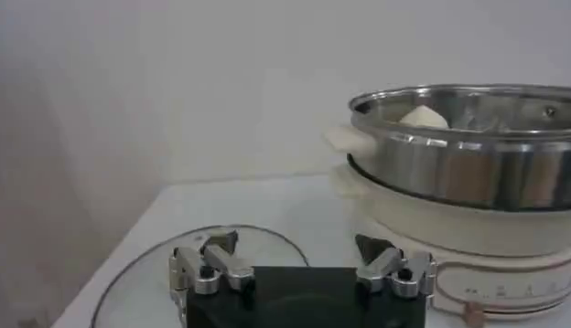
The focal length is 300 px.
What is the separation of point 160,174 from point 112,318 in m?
0.419

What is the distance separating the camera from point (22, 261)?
2.857 feet

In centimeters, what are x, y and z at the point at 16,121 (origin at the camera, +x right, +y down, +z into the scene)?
(-63.8, -9.9, 70.4)

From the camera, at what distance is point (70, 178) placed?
0.761 meters

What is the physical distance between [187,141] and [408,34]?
21.17 inches

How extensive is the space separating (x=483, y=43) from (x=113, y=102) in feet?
2.649

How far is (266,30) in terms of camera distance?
0.619 meters

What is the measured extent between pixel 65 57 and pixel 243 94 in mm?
394

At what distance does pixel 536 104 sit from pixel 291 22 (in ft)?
1.442

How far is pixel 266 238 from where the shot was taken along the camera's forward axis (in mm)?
505

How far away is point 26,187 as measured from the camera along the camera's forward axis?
77.4 cm

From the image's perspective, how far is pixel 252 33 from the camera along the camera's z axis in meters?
0.622

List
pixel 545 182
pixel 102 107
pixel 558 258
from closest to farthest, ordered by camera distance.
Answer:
pixel 545 182 < pixel 558 258 < pixel 102 107

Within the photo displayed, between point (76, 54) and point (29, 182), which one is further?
point (29, 182)

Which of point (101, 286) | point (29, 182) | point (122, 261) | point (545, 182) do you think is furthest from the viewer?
point (29, 182)

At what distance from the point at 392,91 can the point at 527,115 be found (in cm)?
19.0

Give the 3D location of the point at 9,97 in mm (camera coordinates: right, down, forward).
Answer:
(-631, -153, 681)

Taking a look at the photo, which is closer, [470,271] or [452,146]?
[452,146]

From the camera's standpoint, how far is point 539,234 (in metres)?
0.280

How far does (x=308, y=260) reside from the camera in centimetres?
45.2

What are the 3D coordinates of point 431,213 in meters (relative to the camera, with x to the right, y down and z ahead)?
(0.147, 0.050, 0.303)

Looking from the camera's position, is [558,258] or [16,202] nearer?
[558,258]

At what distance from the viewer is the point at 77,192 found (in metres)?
0.776
